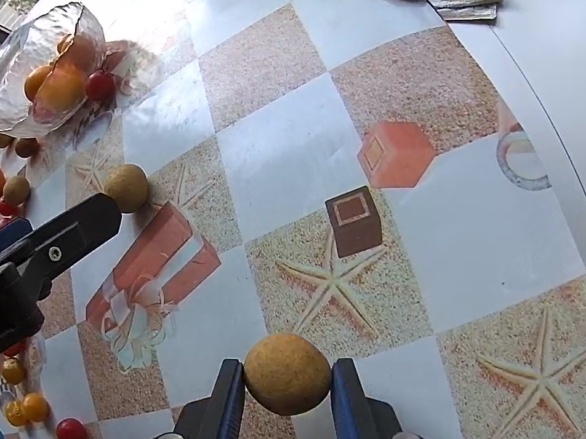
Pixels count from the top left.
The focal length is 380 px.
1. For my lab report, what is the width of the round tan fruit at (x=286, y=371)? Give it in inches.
1.1
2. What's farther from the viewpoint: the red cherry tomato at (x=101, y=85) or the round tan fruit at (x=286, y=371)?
red cherry tomato
